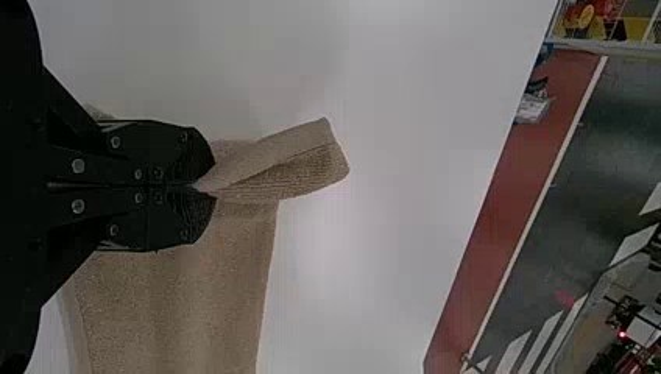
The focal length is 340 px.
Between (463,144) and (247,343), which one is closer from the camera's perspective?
(247,343)

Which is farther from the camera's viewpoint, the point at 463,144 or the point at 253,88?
the point at 463,144

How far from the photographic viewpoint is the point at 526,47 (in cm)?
43.7

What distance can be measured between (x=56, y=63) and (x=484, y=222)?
279.8 cm

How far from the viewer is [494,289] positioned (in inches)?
119.87

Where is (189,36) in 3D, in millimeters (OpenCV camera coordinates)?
(-95, -101, 227)

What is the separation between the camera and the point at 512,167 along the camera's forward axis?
2.454 meters

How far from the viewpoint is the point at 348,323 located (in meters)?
0.472

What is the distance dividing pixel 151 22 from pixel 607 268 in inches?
269.37

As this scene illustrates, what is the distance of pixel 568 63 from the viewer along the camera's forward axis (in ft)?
7.134

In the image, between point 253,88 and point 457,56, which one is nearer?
point 253,88

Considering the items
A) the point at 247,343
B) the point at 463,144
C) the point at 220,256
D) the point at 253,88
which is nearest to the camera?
the point at 253,88

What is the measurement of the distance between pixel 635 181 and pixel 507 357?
8.844 feet

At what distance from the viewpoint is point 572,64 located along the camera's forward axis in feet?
7.276

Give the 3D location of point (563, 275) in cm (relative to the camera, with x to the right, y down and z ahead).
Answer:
(280.3, 107.9, 402.5)

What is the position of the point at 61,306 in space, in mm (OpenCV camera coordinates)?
(-205, 92, 254)

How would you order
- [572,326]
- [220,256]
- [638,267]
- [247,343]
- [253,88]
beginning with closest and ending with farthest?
[253,88] < [220,256] < [247,343] < [572,326] < [638,267]

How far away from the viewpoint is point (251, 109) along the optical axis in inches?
10.69

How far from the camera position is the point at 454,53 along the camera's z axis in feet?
1.216

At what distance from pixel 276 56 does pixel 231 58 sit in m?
0.036

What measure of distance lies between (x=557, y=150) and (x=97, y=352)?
10.214 feet

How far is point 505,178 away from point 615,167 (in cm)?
197.7

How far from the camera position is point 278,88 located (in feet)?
0.905
